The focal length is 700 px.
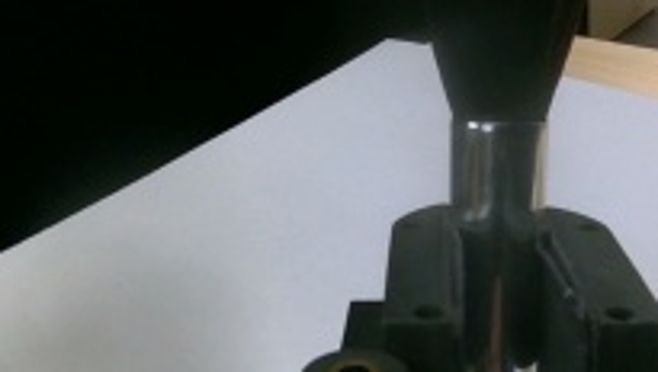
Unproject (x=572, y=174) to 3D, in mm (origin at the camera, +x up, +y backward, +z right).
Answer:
(7, -389, 141)

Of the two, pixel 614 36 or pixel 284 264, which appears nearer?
pixel 284 264

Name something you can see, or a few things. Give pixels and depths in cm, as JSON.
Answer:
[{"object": "black makeup brush", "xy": [502, 46], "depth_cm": 7.5}]

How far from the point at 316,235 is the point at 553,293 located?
33.9cm

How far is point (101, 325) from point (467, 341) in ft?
1.168

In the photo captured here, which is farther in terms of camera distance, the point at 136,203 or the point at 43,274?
the point at 136,203

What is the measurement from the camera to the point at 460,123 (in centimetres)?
8.1

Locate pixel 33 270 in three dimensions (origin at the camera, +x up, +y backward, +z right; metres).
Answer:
(-0.057, -0.487, -0.192)

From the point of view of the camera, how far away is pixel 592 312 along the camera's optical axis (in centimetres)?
7.1

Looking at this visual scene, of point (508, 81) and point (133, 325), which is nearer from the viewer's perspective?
point (508, 81)

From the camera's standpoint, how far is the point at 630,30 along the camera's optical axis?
6.515 ft

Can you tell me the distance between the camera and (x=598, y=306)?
71 mm

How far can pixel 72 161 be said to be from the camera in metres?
1.006

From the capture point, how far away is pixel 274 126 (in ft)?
1.855

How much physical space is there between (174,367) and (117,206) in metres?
0.201

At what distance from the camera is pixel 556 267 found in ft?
0.268

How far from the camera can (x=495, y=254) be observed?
0.084 meters

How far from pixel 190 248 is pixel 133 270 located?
3.7 cm
